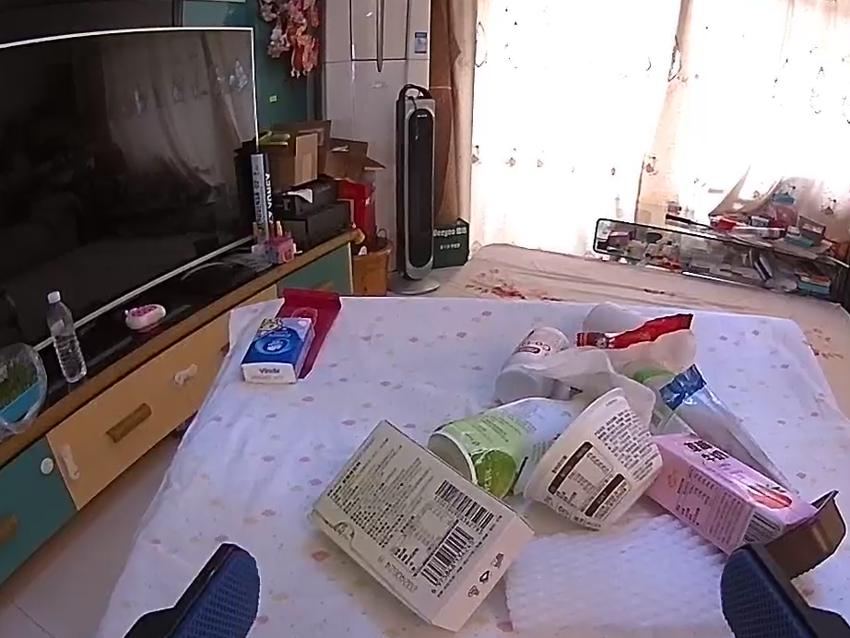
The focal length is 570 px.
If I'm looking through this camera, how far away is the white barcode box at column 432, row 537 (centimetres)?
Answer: 30 cm
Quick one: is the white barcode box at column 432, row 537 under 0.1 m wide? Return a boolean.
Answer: true
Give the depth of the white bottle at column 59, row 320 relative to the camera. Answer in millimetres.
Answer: 1079 mm
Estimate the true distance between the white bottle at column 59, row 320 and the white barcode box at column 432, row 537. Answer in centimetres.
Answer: 129 cm
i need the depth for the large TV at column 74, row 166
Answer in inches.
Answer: 47 in
